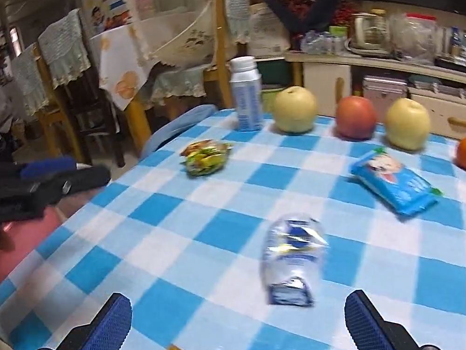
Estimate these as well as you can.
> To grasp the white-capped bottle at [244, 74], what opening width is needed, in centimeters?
Around 5.0 centimeters, I'd say.
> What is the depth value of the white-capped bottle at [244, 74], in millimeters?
About 446 millimeters.
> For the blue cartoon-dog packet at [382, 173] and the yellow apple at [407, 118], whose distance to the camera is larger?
The yellow apple, by depth.
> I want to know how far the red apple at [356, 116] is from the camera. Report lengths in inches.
Around 15.9 inches.
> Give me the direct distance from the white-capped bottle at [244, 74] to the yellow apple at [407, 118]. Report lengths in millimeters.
Estimated: 275 millimeters.
